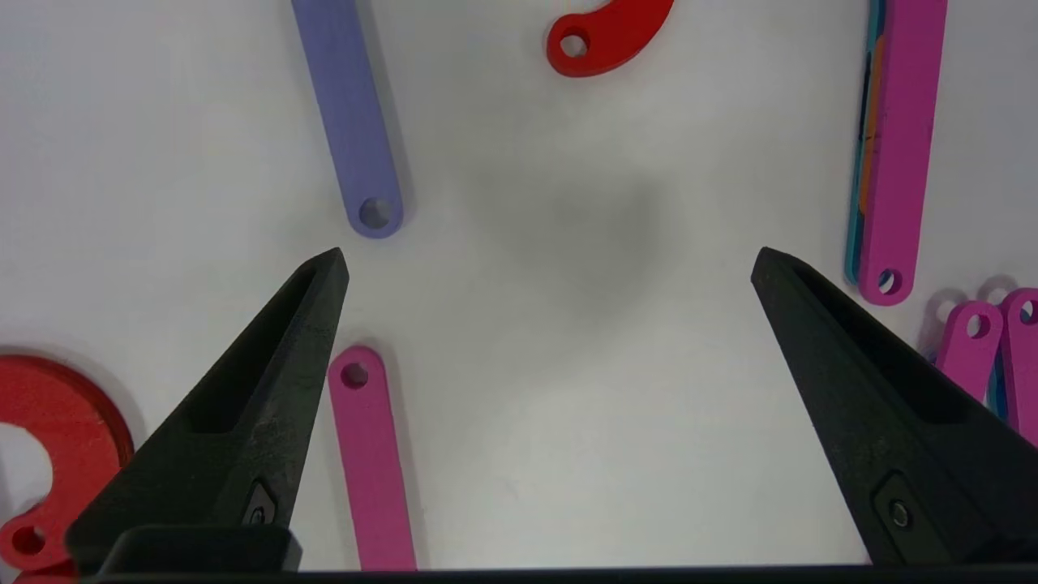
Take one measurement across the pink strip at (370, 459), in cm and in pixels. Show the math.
Actual size: about 1.9 cm
Edges: (343, 464), (398, 455)
Apparent size = sqrt((398 - 343)^2 + (464 - 455)^2) = 56 px
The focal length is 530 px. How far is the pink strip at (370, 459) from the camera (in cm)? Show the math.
Distance = focal length * actual size / apparent size = 530 * 1.9 / 56 = 18.0 cm
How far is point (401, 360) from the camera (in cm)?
18.3
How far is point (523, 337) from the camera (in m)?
0.186
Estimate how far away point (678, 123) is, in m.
0.184
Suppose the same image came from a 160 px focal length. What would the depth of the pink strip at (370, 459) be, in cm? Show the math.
Distance = focal length * actual size / apparent size = 160 * 1.9 / 56 = 5.4 cm
